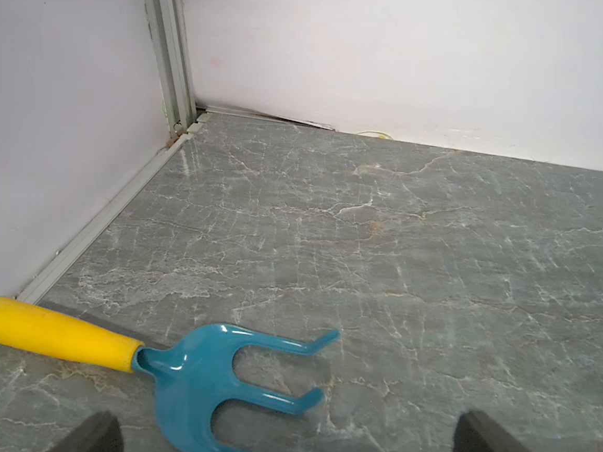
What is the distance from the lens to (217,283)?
255 millimetres

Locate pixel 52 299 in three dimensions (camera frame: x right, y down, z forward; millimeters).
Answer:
(-176, 49, 237)

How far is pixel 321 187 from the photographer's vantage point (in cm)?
35.0

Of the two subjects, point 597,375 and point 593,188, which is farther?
point 593,188

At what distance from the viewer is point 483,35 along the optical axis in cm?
38.1

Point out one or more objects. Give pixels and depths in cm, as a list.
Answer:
- blue garden fork [209,398]: 18.9 cm

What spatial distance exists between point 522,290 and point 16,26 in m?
0.422

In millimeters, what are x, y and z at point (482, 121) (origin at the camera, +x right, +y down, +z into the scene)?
(209, -114, 424)

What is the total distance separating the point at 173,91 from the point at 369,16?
0.259 metres

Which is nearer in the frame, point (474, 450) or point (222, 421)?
point (474, 450)

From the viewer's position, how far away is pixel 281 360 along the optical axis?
0.215 metres

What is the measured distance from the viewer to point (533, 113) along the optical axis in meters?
0.410

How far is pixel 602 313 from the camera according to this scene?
256 millimetres

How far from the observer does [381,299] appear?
25.4cm

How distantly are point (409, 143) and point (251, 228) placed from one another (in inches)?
9.00

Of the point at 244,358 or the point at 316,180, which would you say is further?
the point at 316,180

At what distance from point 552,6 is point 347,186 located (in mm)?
256

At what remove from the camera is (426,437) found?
190 millimetres
